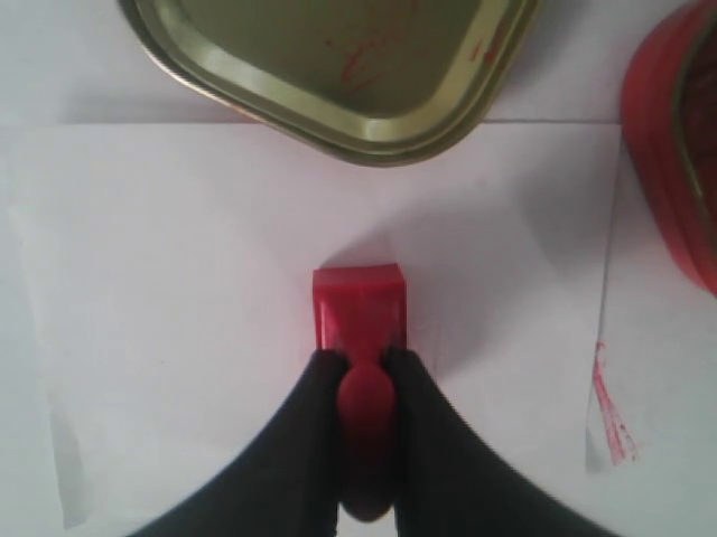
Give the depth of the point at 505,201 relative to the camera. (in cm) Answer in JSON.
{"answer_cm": 13.3}
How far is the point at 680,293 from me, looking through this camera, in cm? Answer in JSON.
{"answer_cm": 14.4}
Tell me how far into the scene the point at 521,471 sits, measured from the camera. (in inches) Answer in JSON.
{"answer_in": 6.0}
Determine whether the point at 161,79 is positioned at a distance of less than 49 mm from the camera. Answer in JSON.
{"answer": false}
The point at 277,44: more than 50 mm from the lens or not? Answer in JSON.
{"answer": true}
